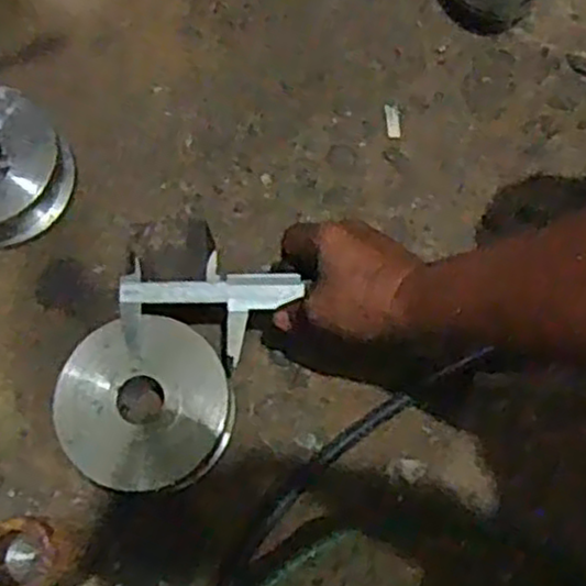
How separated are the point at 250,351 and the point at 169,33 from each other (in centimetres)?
32.3

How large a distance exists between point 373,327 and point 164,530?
247mm

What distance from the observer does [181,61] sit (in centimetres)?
74.5

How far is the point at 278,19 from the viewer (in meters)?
0.76

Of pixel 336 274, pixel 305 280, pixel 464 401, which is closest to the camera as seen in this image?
pixel 336 274

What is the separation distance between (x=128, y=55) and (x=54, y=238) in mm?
193

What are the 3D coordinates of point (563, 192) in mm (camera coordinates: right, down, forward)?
(238, -88, 698)

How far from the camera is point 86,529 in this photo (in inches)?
24.10

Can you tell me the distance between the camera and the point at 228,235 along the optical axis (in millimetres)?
692

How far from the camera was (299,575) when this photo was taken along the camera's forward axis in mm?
620

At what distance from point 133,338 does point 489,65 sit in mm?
419

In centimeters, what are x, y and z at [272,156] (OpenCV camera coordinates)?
(-1.9, -12.4, 71.7)

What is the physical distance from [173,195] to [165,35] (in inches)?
6.68

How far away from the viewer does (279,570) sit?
2.037 ft

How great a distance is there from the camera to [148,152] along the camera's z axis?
72.0cm

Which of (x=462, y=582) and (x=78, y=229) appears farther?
(x=78, y=229)

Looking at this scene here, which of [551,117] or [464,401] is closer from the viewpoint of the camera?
[464,401]

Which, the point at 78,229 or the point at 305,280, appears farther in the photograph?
the point at 78,229

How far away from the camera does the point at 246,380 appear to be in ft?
2.15

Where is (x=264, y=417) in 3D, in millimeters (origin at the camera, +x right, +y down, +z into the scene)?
(-23, 99, 647)

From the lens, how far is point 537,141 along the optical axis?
0.72 m

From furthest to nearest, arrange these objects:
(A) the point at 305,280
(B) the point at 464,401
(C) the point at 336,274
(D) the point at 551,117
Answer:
1. (D) the point at 551,117
2. (B) the point at 464,401
3. (A) the point at 305,280
4. (C) the point at 336,274

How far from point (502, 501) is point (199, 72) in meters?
0.46
